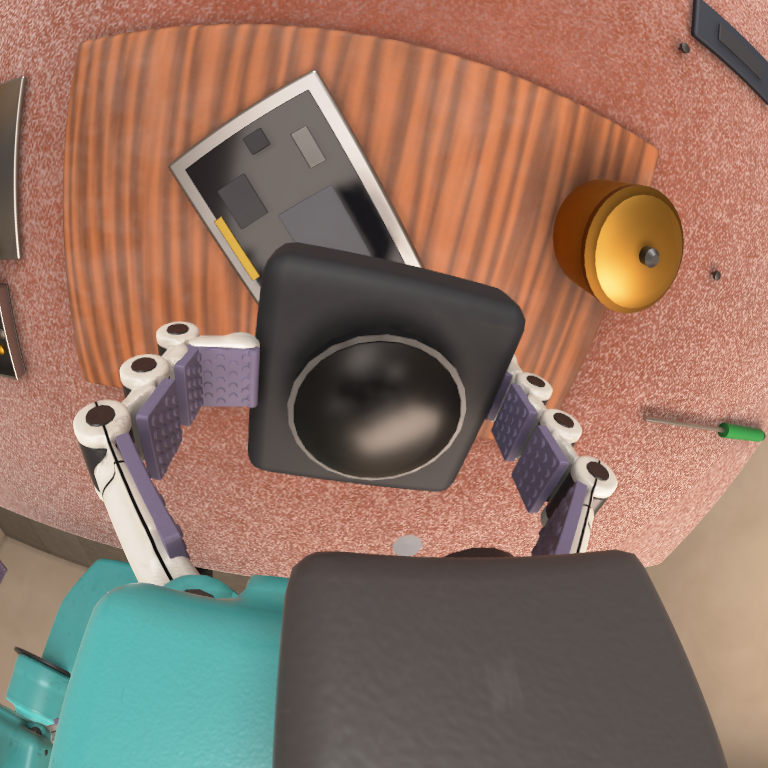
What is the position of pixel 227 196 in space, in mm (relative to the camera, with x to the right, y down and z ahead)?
(-121, -145, 258)

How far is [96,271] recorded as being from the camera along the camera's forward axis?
0.933 feet

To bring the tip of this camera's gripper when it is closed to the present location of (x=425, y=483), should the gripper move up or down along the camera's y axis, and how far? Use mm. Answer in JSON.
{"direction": "down", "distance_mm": 52}

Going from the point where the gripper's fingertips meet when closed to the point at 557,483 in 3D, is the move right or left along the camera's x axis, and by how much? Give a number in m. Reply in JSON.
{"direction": "right", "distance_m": 0.061}

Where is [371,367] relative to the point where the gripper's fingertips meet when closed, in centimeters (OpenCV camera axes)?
(0.4, 0.5, -3.7)

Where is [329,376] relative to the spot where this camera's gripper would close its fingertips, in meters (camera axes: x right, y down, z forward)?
(-0.009, 0.008, -0.035)

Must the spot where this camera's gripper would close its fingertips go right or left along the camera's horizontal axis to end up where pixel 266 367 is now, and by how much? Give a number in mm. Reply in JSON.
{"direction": "left", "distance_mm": 31}

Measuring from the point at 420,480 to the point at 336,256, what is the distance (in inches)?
3.70

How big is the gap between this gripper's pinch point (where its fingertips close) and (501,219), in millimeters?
221

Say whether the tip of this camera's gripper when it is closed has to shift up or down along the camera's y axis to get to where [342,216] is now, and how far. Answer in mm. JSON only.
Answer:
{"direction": "up", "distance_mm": 119}

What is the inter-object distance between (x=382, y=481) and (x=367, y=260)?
0.284 feet

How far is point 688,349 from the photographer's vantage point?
0.395 metres

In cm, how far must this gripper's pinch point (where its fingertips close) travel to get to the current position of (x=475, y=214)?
21.0

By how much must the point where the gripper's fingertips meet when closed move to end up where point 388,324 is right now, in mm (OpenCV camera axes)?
(9, -8, -31)

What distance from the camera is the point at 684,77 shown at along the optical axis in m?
0.218

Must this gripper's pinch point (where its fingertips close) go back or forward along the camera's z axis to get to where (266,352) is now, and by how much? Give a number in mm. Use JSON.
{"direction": "back", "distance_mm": 29}

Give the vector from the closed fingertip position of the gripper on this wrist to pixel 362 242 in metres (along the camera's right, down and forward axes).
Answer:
(-0.009, -0.101, 0.141)

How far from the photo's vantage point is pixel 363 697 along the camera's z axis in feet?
0.052

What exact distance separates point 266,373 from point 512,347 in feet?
0.273

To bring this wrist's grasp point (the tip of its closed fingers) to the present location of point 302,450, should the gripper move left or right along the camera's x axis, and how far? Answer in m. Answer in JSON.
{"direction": "left", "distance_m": 0.023}
